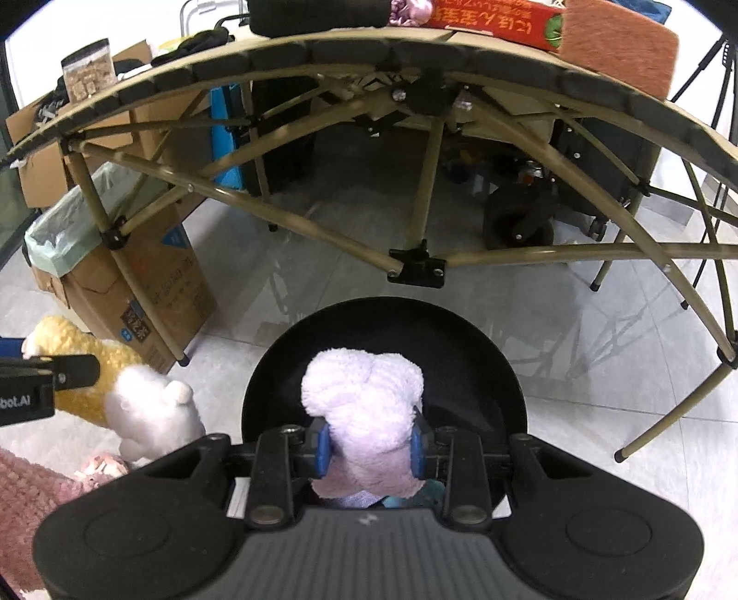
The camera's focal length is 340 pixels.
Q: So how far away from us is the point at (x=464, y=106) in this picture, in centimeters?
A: 15.9 cm from the camera.
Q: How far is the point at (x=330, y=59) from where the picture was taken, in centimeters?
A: That's 9.9 cm.
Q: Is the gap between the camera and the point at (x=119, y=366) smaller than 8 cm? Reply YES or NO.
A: NO.
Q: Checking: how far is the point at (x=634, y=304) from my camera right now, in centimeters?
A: Maybe 68.1 cm.
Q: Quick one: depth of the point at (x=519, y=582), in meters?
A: That's 0.038 m.
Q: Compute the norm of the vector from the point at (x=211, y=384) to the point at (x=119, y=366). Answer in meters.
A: The distance is about 0.426 m.
